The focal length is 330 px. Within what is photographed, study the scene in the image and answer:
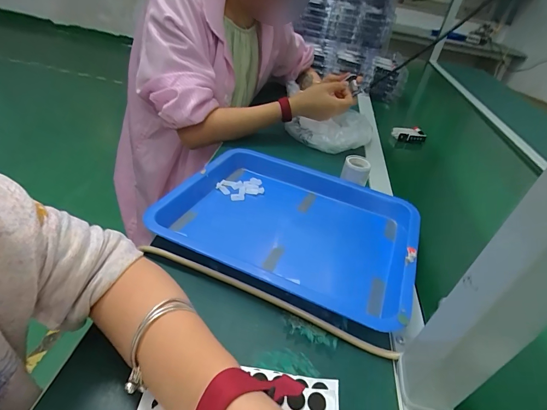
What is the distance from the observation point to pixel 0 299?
0.22 metres

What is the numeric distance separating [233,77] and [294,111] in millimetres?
160

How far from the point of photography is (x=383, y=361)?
32.9cm

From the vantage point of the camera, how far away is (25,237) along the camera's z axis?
0.743 feet

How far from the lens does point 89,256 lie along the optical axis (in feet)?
0.88

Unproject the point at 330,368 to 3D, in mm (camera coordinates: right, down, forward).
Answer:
(56, 160, 324)

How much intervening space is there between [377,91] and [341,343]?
2.942 feet

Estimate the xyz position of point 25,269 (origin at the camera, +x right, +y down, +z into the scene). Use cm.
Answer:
(-16.9, 4.4, 22.6)

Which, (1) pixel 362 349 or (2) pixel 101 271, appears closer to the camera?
(2) pixel 101 271

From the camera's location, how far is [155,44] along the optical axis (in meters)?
0.62

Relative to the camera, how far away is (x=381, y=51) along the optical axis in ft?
4.44

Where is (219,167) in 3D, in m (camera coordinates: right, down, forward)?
(-0.089, -0.061, 0.539)

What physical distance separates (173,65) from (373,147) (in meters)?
0.45

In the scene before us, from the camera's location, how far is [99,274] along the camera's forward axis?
0.891 ft

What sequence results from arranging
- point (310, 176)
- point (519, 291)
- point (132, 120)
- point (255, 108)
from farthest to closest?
point (132, 120)
point (255, 108)
point (310, 176)
point (519, 291)

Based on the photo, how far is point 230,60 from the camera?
28.63 inches

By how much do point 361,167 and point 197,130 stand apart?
12.34 inches

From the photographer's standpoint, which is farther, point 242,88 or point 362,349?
point 242,88

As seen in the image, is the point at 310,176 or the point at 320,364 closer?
the point at 320,364

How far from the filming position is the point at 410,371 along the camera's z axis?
320 mm

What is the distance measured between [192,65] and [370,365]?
57.5 cm

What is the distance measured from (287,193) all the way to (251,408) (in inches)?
16.31

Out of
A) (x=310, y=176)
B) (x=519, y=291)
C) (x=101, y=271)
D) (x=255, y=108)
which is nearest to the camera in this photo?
(x=519, y=291)
